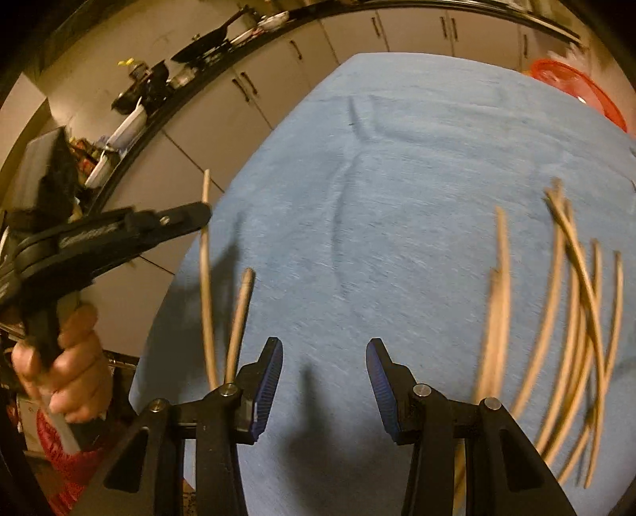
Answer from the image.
How much further from the camera does the spot at x=382, y=465 appear to be than the spot at x=404, y=388? (Unit: cm) Leave out the unit.
Answer:
3.4
How far from the camera would you say the spot at x=446, y=250 is? (Unit: cm) Leave out the unit.
Answer:
15.2
Estimate the camera's range to the spot at x=365, y=181. (Unit: cm) Leave out the unit.
Answer:
19.5
Tell me the distance from the viewpoint to the spot at x=375, y=238. (Unit: cm) Leave out the unit.
Answer:
17.3
Is the camera more than 40 centimeters away from the spot at x=204, y=235? Yes or no?
Answer:
No.
Tell me the distance between the camera and the spot at x=346, y=145. (Unit: cm) Leave out the unit.
Answer:
22.0
